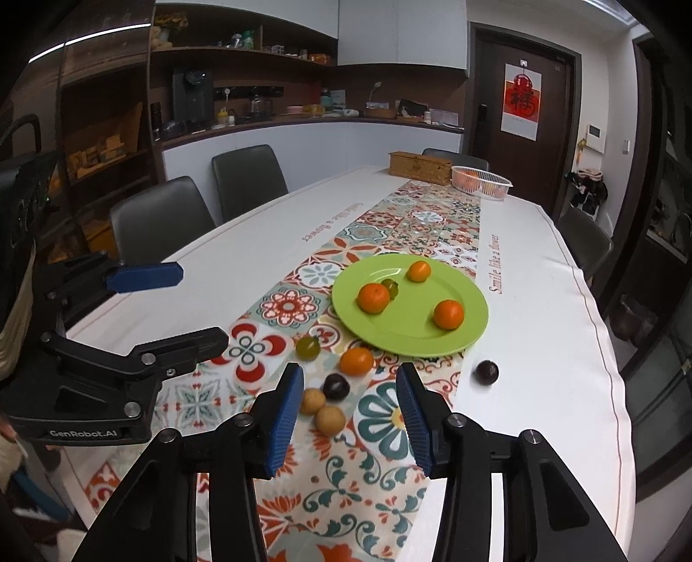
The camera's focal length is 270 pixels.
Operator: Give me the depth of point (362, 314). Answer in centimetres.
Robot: About 34.0 cm from the camera.
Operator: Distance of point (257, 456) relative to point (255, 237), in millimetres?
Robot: About 547 mm.
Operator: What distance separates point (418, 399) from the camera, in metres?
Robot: I'd estimate 0.089 m.
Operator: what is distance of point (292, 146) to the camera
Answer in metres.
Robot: The depth is 1.362 m.
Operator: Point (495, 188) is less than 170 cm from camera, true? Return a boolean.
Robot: True
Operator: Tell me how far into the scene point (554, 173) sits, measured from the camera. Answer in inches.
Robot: It's 64.4 in away.
